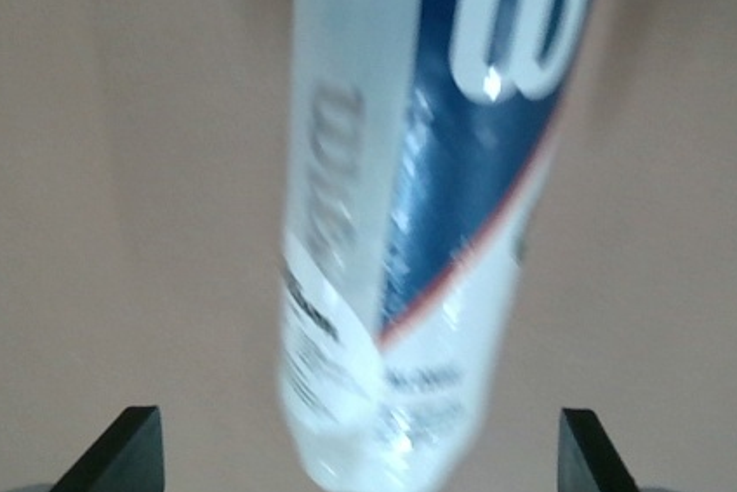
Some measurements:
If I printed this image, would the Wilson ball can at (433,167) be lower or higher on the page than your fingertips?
higher
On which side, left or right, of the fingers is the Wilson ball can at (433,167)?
right
